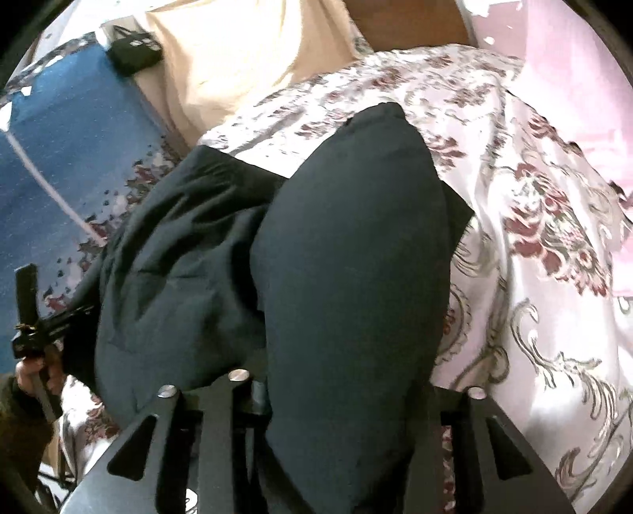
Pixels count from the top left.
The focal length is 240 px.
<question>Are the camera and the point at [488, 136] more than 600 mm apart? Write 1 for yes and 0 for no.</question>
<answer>0</answer>
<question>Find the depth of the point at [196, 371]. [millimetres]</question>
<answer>around 121 mm</answer>
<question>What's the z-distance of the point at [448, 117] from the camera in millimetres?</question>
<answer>around 374 mm</answer>
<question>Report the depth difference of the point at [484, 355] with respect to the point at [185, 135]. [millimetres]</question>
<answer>around -1053 mm</answer>
